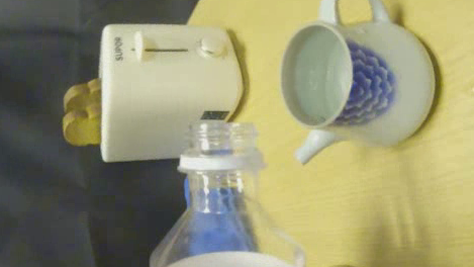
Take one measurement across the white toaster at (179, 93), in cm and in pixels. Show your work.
Real size: about 16.2 cm
Opposite edges: (100, 93), (243, 93)
Size in pixels = 243 - 100 = 143 px
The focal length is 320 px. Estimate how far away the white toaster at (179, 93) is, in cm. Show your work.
Depth = focal length * real size / size in pixels = 320 * 16.2 / 143 = 36.3 cm
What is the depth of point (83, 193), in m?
0.456
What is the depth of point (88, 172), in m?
0.466
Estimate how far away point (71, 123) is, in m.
0.377
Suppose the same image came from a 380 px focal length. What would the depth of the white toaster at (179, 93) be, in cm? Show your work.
Depth = focal length * real size / size in pixels = 380 * 16.2 / 143 = 43.0 cm
